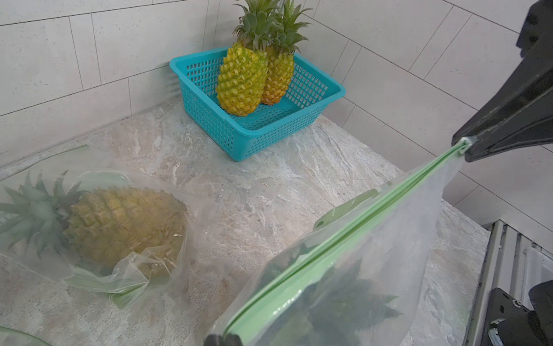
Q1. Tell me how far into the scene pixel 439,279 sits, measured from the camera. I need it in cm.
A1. About 56.0 centimetres

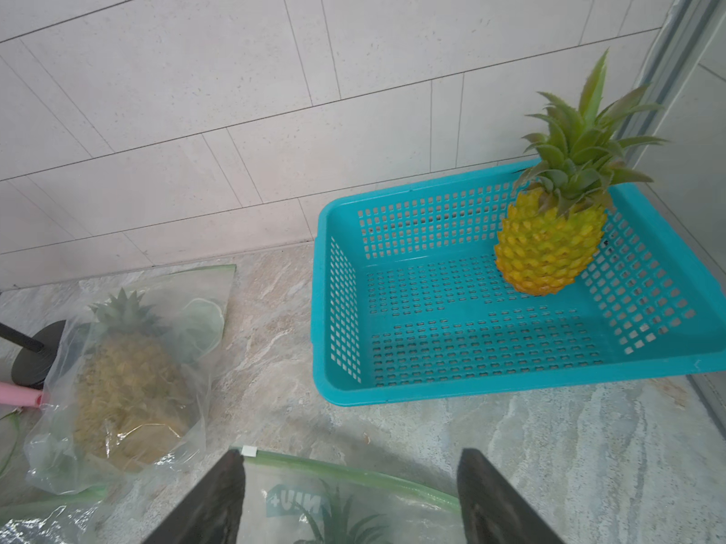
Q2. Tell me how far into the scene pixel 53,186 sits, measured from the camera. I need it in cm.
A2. About 45.0 centimetres

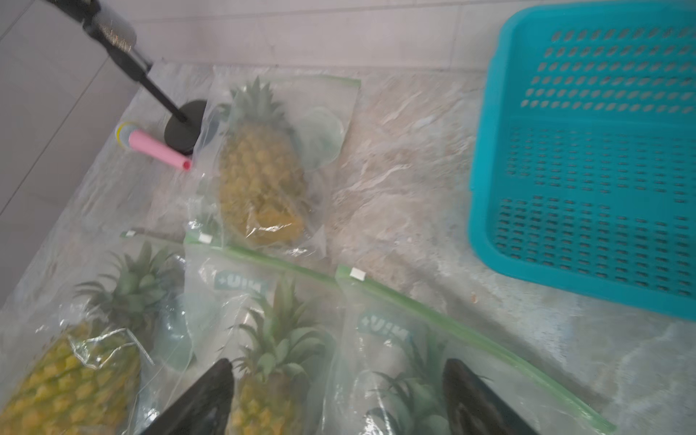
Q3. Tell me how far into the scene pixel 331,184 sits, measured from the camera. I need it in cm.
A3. About 37.3 centimetres

